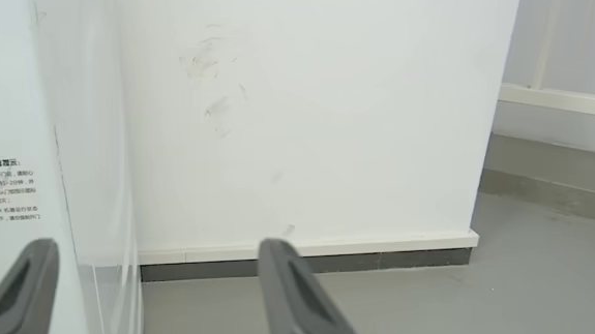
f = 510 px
Prompt: What's the depth of the surface at (212, 303) in this frame?
Response: 99.7 cm.

Prompt: Tell me how far into the scene the surface at (202, 202) sits, measured from the camera.
Response: 99.9 cm.

Prompt: When you look at this photo, can you tell me which of the two, the surface at (587, 271) or the surface at (52, 30), is positioned farther away from the camera that took it?
Response: The surface at (587, 271).

Prompt: Check if the surface at (96, 331) is closer to camera than the surface at (362, 33). Reply YES or NO.
Response: YES.

